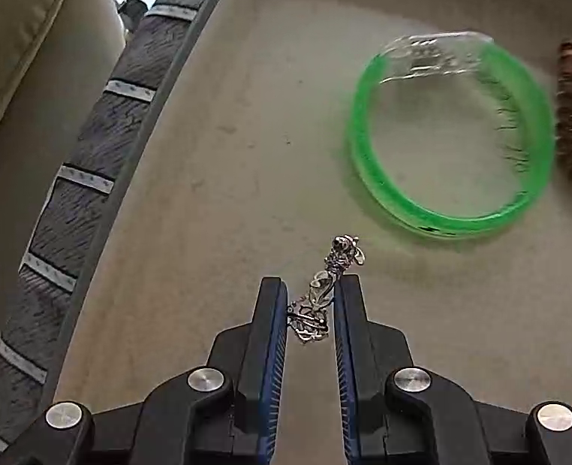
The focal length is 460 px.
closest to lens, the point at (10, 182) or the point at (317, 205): the point at (317, 205)
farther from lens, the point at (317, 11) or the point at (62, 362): the point at (317, 11)
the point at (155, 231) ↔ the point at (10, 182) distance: 35.2 centimetres
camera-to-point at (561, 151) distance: 15.8 centimetres
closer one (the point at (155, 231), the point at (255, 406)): the point at (255, 406)
